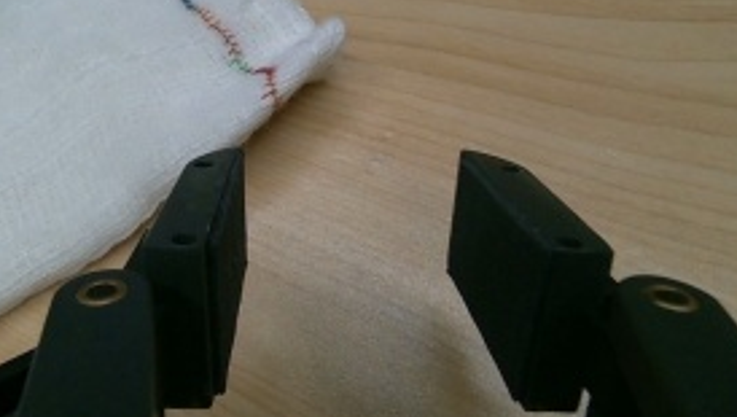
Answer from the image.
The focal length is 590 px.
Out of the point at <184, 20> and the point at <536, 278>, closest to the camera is the point at <536, 278>.
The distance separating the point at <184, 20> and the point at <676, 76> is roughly 13.4 cm.
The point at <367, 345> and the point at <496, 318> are 3.9 cm apart.
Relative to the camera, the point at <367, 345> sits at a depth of 11.9 cm.
